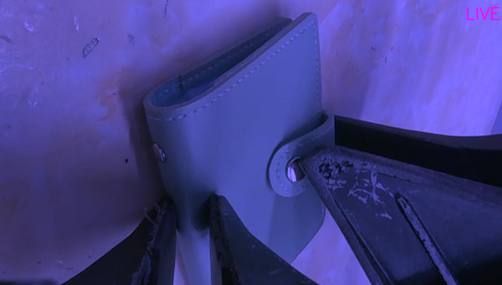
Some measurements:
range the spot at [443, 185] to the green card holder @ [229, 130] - 8 cm
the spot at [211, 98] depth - 13 cm
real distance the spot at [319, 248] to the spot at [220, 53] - 16 cm
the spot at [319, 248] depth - 27 cm
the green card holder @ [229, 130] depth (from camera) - 14 cm
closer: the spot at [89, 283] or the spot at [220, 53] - The spot at [89, 283]
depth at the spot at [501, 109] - 57 cm
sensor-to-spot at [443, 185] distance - 16 cm
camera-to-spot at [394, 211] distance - 17 cm
